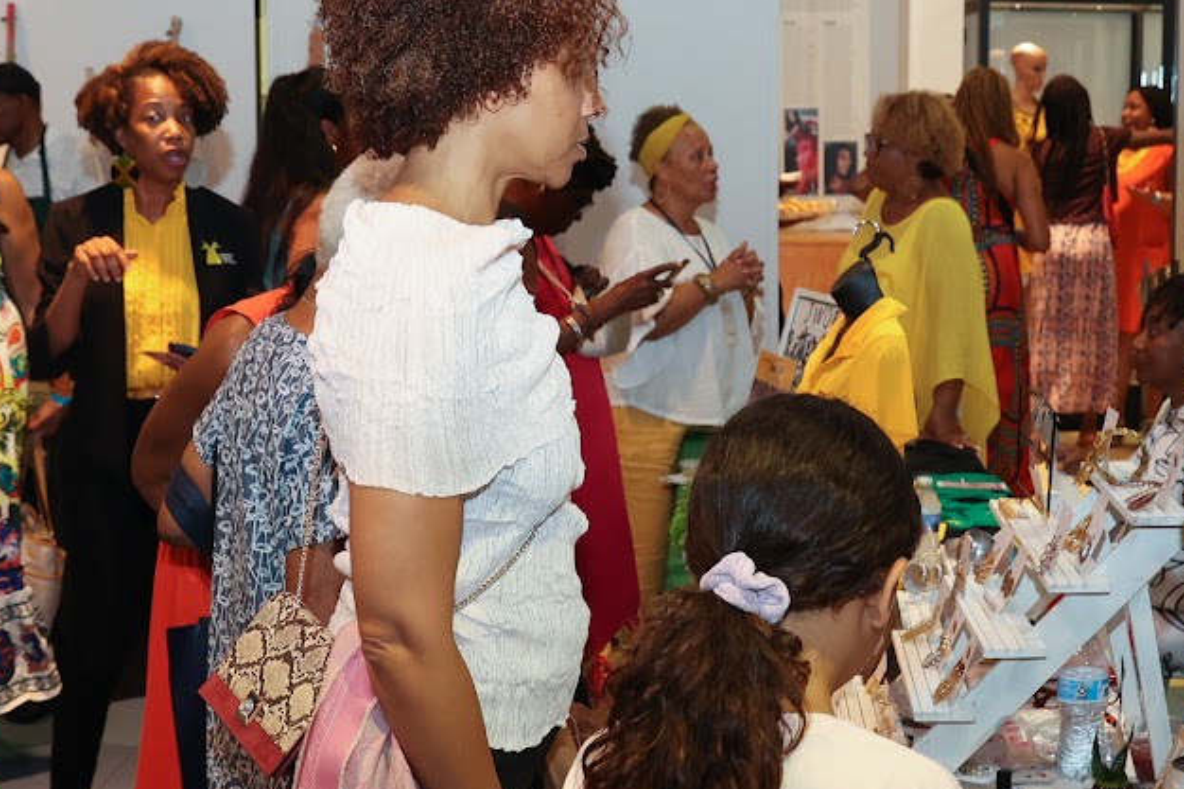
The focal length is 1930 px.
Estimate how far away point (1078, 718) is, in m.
2.77
